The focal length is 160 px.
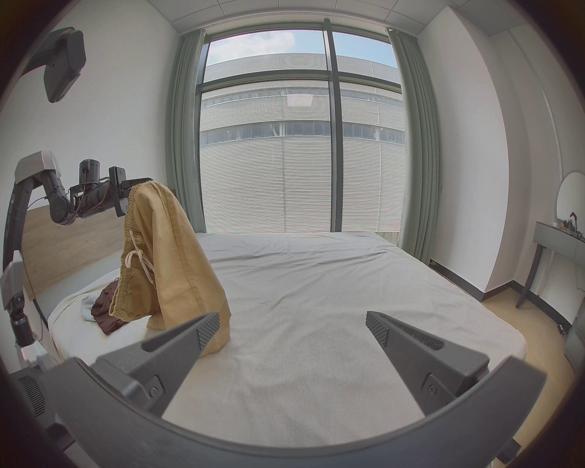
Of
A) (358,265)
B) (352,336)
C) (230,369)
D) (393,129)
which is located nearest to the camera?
(230,369)

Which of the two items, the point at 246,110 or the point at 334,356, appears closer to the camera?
the point at 334,356

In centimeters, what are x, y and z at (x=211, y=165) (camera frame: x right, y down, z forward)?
(-82.8, -71.0, 144.9)

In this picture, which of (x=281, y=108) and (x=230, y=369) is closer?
(x=230, y=369)

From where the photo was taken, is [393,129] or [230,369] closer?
[230,369]

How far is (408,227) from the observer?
52.02 inches

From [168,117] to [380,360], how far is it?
7.519 feet

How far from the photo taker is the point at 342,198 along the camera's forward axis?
1425 mm

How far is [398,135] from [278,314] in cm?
183.9

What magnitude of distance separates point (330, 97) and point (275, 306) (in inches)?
71.50

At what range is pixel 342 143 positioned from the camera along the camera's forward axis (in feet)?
4.186

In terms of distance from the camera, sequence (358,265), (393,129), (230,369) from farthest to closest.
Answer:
(393,129)
(358,265)
(230,369)

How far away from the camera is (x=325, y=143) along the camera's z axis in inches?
55.23

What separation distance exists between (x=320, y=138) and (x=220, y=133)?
1019 mm

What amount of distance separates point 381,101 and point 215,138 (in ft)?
5.734

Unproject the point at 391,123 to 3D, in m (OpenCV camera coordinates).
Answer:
(0.995, -1.104, 1.220)

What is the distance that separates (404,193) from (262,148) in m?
1.441

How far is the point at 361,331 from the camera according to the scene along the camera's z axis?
1.260 ft

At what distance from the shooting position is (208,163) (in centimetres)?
144.5

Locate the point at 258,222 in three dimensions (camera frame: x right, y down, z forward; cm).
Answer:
(-33.9, -12.2, 159.0)

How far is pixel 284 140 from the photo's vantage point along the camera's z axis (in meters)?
1.394

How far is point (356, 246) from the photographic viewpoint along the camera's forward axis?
1.063 m

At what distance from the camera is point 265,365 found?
0.309 metres
